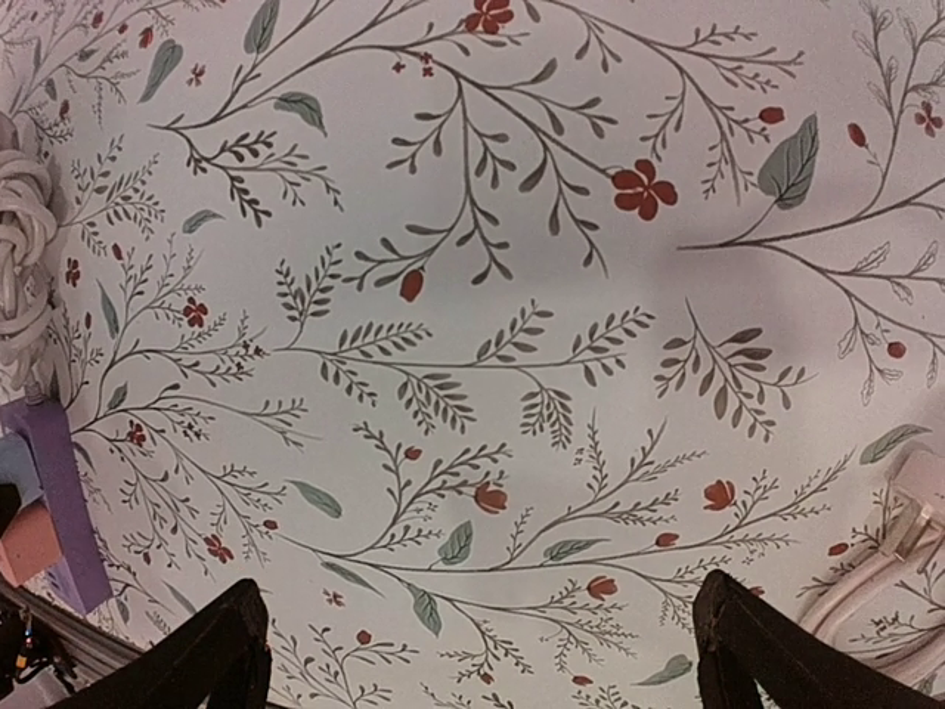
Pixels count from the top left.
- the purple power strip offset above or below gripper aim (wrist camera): down: 0.159 meters
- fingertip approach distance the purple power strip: 0.098 meters
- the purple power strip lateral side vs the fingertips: left
